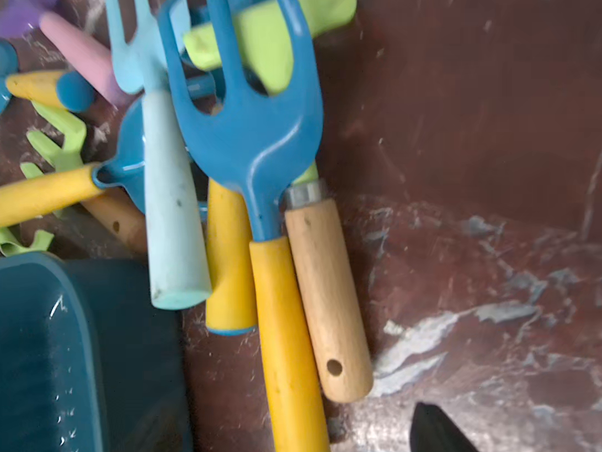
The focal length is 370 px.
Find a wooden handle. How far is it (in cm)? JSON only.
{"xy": [314, 226], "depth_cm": 15.4}
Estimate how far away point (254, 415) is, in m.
0.205
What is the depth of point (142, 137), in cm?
21.1
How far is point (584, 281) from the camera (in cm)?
13.3
